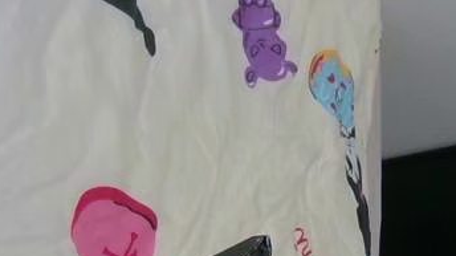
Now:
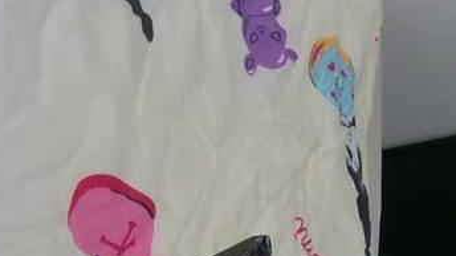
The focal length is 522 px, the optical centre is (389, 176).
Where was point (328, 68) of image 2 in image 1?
[327, 80]
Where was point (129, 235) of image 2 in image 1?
[131, 246]
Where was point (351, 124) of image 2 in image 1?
[351, 134]
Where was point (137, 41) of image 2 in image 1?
[139, 55]
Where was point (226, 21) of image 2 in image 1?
[226, 35]
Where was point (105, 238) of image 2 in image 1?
[107, 249]
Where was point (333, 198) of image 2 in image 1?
[333, 208]
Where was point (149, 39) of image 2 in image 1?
[151, 53]
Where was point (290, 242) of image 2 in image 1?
[291, 252]
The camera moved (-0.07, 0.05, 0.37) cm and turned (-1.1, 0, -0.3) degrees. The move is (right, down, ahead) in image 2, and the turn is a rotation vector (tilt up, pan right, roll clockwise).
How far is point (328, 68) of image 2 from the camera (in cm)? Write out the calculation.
Same point in image 1: (327, 80)
Lens distortion: small
Without the rotation = (327, 80) rotated by (1.1, 0, 0.3) degrees = (327, 69)
Shift in x = 327 - 328 = -1 px, too small to triangulate
Estimated depth ≈ 69.5 cm
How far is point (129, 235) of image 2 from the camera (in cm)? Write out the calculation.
Same point in image 1: (131, 246)
Lens distortion: small
Without the rotation = (131, 246) rotated by (1.1, 0, 0.3) degrees = (131, 234)
Shift in x = 131 - 129 = 2 px, too small to triangulate
Estimated depth ≈ 32.5 cm
